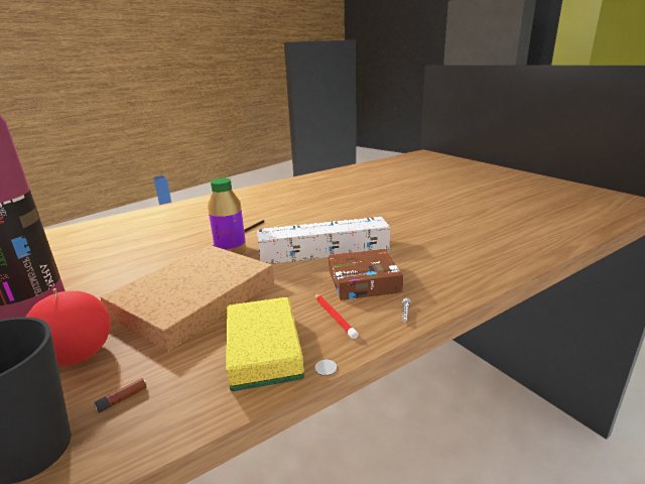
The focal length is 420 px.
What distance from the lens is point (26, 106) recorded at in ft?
7.49

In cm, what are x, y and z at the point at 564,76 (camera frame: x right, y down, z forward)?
(51.3, -35.1, 88.1)

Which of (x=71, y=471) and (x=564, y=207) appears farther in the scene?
(x=564, y=207)

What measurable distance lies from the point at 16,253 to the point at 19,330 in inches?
6.62

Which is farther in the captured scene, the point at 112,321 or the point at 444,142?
the point at 444,142

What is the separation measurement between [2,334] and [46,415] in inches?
3.09

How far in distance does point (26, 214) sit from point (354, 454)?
0.87 m

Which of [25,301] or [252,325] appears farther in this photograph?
[25,301]

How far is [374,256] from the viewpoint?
0.57 metres

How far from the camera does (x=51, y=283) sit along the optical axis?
50.5cm

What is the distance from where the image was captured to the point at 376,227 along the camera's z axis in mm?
630

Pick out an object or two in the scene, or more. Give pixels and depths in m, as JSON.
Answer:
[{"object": "box", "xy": [186, 294], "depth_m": 0.497}, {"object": "pencil", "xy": [337, 317], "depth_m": 0.478}, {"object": "coin", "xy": [326, 367], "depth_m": 0.412}]

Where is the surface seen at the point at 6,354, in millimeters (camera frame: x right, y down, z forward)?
(-257, 91, 338)

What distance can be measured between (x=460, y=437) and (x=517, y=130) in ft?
2.52

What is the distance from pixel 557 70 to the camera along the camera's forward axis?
2.919 ft

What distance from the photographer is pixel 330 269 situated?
58.3 cm

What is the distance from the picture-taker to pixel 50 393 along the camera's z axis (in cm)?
31.3

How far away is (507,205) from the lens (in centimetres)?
80.8
